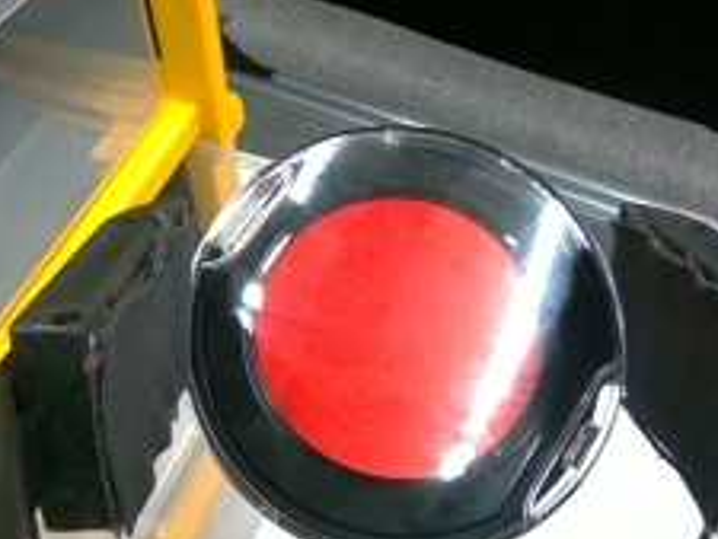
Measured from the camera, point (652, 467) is 37 centimetres away.
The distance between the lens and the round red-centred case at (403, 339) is 8 centimetres.
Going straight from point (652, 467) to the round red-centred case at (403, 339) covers 33 centimetres.
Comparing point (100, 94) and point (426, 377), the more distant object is point (100, 94).
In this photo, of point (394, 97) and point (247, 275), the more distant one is point (394, 97).
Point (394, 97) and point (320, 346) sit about 132 centimetres from each other.
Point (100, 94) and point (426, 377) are 15 centimetres apart.
